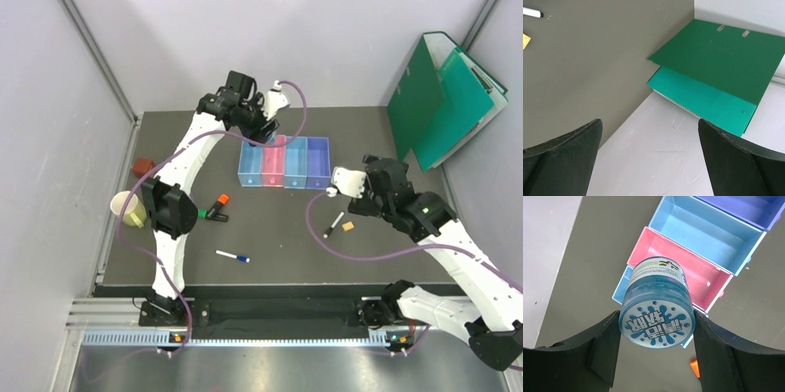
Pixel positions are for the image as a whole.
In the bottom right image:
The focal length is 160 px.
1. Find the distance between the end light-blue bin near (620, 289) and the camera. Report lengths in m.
Maybe 0.311 m.
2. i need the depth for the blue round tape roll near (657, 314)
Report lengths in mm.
Roughly 121 mm from the viewpoint.
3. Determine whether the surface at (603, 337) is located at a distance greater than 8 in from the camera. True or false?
false
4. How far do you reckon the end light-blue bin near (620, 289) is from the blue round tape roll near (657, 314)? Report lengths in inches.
About 8.0 in apart.
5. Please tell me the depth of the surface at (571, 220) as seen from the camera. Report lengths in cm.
Close to 37.8 cm.
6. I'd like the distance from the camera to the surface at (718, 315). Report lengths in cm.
Roughly 33.5 cm.
